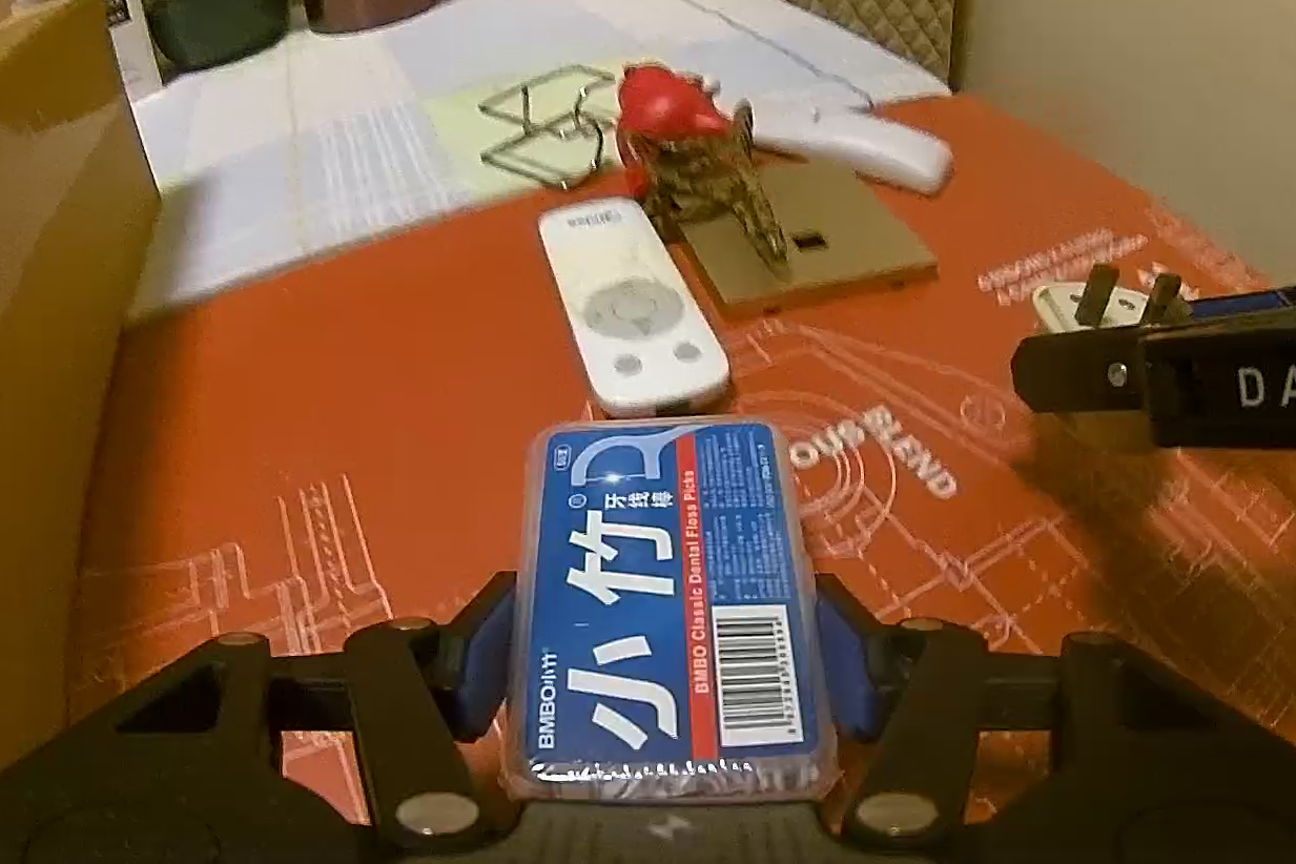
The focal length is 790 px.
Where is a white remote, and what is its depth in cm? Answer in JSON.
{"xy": [651, 354], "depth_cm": 23.2}
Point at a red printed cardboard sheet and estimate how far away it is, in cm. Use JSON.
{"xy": [312, 464], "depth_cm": 22.1}
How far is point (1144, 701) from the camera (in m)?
0.073
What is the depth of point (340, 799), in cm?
14.6
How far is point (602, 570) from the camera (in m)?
0.133
